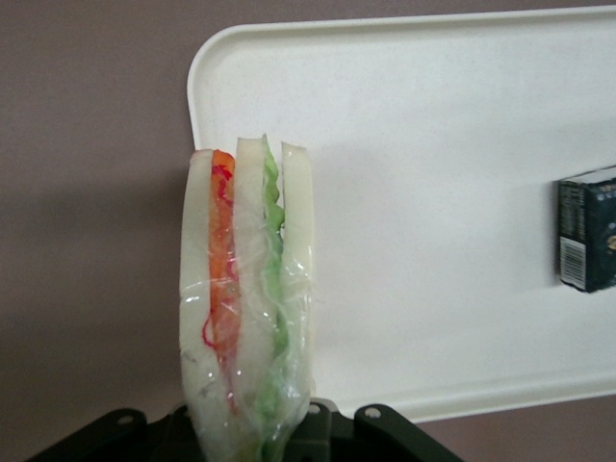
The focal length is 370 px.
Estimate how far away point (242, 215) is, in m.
0.124
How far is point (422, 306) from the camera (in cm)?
26.0
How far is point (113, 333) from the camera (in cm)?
24.4
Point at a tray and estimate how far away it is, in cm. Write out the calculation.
Location: (441, 125)
Edges: (400, 18), (421, 421)
Size in pixels = sqrt((421 - 400)^2 + (421 - 18)^2) = 404 px
Actual size ≈ 27.2 cm
Distance from the camera = focal length * actual size / size in pixels = 370 * 27.2 / 404 = 24.9 cm
